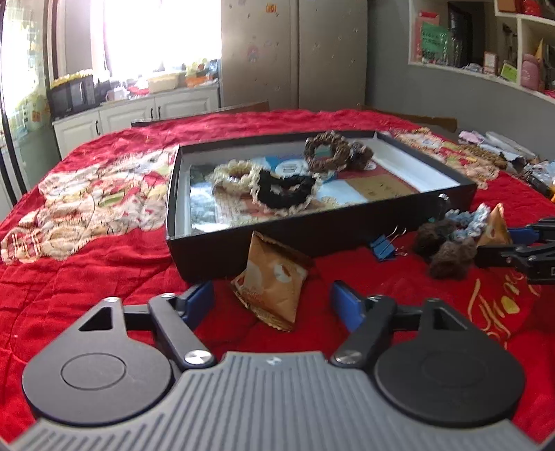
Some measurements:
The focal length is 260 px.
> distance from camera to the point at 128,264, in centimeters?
18.9cm.
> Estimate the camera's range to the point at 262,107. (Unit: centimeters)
78.3cm.
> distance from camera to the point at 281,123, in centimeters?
55.5cm.
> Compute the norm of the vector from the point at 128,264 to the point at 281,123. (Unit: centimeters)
46.7cm.
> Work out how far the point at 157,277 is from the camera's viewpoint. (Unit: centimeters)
18.0cm.
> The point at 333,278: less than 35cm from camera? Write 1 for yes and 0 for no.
1
